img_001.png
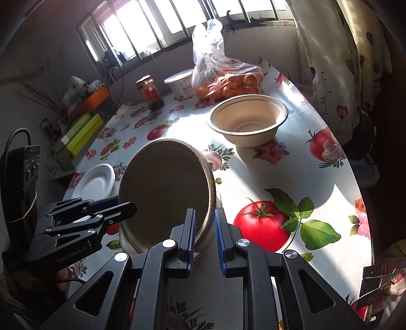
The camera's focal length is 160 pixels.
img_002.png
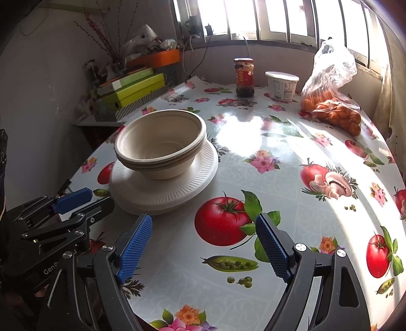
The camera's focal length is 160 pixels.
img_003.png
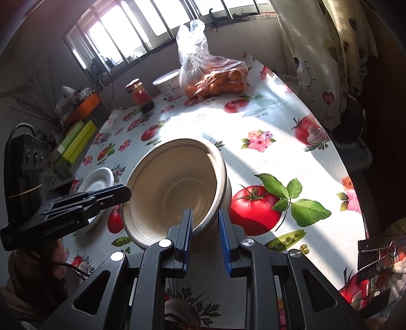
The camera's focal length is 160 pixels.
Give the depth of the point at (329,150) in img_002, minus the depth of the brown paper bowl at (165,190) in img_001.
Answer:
42 mm
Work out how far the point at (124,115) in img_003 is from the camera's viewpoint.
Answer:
696 mm
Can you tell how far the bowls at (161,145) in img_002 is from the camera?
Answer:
257 mm
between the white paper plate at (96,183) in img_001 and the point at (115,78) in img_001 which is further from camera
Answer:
The point at (115,78) in img_001
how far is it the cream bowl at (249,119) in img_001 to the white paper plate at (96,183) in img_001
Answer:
388 mm
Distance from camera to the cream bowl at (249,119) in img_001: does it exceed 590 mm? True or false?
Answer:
False
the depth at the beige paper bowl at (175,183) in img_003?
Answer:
200 mm
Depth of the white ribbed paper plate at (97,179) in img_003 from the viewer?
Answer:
356 mm
